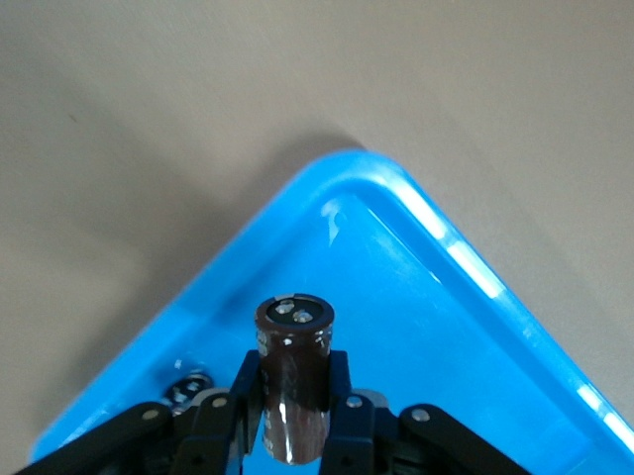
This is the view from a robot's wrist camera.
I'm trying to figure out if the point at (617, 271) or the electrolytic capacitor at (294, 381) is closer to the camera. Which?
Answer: The electrolytic capacitor at (294, 381)
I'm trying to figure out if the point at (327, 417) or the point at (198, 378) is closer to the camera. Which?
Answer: The point at (327, 417)
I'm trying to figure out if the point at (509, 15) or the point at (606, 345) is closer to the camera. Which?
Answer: The point at (509, 15)
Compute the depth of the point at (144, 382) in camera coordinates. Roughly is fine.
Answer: Roughly 216 mm
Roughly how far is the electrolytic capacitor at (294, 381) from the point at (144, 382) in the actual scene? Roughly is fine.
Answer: Roughly 124 mm
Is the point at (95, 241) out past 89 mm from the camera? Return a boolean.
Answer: True
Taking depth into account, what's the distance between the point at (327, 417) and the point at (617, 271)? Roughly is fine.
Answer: Roughly 217 mm
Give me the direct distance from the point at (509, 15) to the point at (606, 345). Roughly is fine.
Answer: Roughly 223 mm
